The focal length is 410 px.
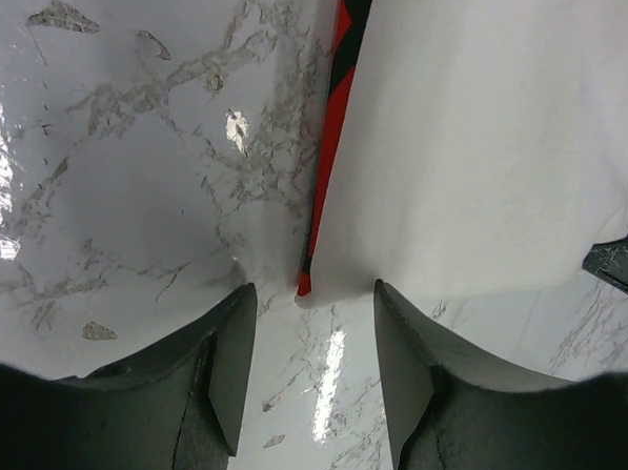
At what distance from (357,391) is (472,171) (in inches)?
4.81

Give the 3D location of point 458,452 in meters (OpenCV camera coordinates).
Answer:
(0.022, 0.033, 0.062)

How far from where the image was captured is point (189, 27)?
0.366 ft

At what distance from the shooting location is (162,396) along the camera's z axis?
0.061 meters

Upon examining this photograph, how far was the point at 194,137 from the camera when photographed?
12.3 centimetres

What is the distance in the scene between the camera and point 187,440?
72mm

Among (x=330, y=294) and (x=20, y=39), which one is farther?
(x=330, y=294)

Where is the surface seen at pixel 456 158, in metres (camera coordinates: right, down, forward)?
(0.052, -0.028, 0.152)

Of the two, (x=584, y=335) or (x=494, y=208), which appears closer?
(x=494, y=208)

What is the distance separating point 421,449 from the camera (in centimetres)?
8.0

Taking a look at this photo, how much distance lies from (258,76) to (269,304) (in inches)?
3.27

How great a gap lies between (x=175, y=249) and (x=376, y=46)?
0.092 m

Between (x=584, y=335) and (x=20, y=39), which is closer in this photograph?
(x=20, y=39)

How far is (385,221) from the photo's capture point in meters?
0.151

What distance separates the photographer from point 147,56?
0.110m

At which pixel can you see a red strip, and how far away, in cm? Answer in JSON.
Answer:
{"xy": [327, 146], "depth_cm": 14.2}

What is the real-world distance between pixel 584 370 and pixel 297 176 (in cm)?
32.4

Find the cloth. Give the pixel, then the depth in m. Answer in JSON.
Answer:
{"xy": [480, 146], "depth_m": 0.154}

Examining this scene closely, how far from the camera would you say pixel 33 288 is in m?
0.120
